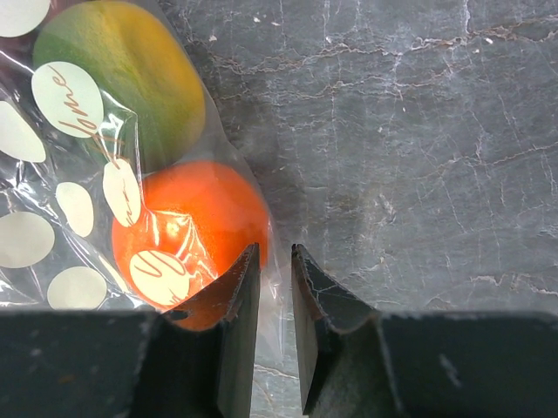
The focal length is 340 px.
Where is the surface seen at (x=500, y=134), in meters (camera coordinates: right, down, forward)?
(0.115, -0.039, 0.175)

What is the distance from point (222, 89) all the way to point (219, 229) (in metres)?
0.09

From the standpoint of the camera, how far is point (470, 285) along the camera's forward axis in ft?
0.62

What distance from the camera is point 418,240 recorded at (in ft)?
0.62

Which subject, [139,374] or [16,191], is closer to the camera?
[139,374]

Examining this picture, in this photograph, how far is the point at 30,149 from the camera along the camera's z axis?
0.484 feet

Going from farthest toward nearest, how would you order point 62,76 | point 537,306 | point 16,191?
1. point 537,306
2. point 16,191
3. point 62,76

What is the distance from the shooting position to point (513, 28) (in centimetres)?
16.7

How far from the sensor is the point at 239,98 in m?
0.19

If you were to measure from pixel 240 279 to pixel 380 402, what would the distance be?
0.07m

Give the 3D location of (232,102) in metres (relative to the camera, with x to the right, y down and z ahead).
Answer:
(-0.026, -0.061, 0.193)

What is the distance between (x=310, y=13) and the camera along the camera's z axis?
0.588ft

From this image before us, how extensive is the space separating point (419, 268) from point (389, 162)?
0.06 metres

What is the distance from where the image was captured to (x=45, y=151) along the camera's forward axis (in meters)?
0.15

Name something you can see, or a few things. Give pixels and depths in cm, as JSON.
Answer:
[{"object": "orange fruit", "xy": [187, 235], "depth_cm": 13.7}]

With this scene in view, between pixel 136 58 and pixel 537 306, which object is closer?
pixel 136 58

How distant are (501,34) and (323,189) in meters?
0.12

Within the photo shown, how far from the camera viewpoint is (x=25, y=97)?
131 millimetres
